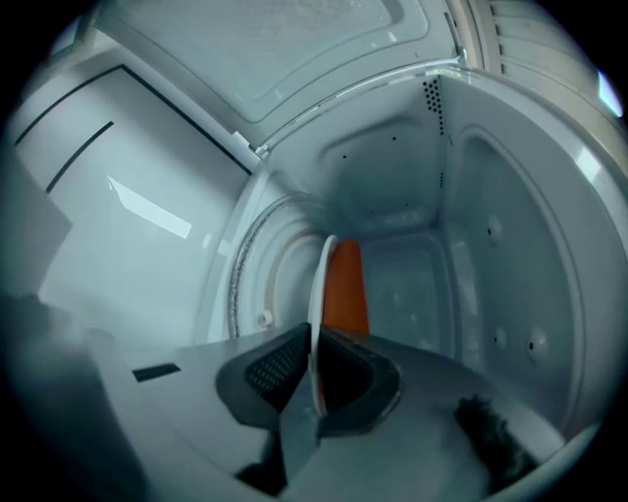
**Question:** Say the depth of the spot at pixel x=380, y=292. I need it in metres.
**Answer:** 0.296

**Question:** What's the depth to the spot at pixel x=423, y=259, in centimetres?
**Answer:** 27.0

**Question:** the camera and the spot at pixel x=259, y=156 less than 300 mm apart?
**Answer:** yes

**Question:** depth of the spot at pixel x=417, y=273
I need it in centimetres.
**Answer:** 27.0

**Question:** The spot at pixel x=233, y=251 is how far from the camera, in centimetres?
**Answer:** 9.5

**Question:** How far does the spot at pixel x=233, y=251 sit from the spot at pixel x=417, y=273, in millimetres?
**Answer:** 323

